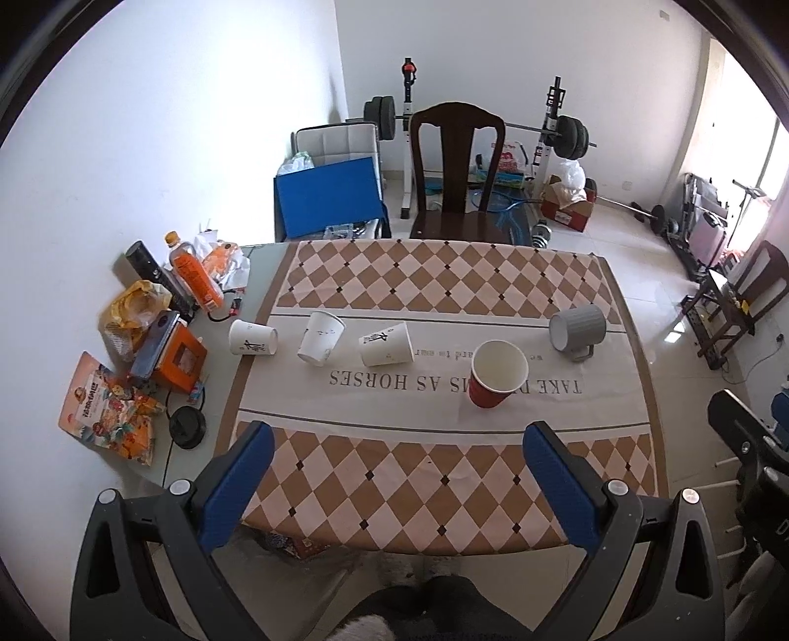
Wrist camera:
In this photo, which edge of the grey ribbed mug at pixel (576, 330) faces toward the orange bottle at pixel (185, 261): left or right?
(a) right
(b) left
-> b
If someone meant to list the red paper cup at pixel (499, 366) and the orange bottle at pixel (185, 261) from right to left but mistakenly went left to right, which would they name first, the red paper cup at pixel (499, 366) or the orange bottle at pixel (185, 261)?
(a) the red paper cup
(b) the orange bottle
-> b
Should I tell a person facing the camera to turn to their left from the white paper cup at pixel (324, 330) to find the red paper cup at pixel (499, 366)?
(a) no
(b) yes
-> b
